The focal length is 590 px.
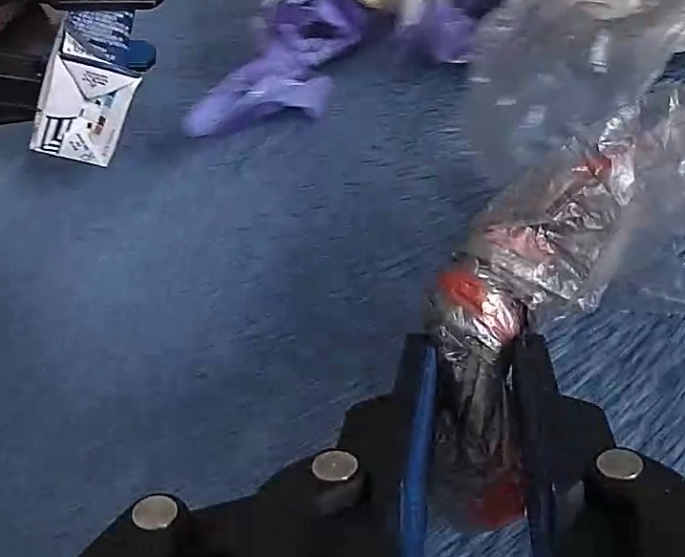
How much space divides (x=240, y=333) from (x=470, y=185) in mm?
85

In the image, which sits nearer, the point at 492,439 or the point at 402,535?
the point at 402,535

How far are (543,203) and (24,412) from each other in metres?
0.21

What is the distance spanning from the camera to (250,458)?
155mm

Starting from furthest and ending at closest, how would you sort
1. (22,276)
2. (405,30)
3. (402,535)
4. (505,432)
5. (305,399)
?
(22,276)
(405,30)
(305,399)
(505,432)
(402,535)

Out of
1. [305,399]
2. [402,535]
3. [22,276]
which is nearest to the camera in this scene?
[402,535]

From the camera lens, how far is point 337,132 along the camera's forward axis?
21.8 cm

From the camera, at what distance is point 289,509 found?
7.2 cm

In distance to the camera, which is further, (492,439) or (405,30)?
(405,30)

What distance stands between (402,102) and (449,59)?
0.078ft

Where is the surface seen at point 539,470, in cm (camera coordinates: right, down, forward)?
(2.6, 2.7, 7.6)

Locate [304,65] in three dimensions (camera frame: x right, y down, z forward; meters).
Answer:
(-0.018, -0.087, 0.232)

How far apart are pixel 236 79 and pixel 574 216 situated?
6.42 inches

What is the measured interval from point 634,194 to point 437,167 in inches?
3.32

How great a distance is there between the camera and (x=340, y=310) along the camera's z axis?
0.17 m

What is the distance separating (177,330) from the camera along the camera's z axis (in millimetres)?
196

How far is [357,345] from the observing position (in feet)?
0.53

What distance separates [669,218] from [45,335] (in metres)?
0.23

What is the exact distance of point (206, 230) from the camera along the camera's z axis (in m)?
0.22

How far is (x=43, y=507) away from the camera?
180 millimetres

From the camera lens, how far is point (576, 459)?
7.6 centimetres

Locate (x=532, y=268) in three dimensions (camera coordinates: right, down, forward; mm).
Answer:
(38, -2, 113)

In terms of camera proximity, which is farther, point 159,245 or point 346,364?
point 159,245
